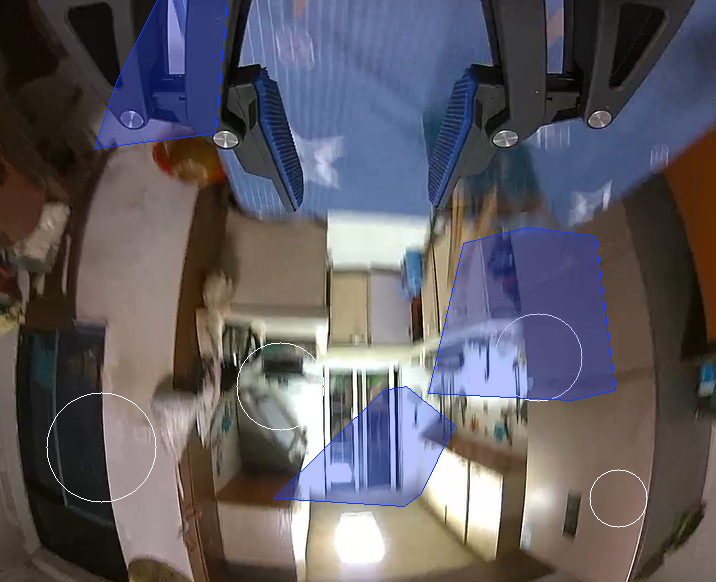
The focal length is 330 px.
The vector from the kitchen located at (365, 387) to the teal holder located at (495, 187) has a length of 3.22 m.
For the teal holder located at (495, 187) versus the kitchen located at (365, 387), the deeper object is the kitchen.
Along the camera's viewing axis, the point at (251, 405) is 1.89 m out.
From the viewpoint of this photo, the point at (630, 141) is 0.37 m away.
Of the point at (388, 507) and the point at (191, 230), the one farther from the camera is the point at (388, 507).
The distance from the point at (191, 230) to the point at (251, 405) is 1.16 m.
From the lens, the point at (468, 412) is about 2.84 m away.
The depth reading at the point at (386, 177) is 0.55 m.
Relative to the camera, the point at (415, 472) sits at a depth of 3.02 m.
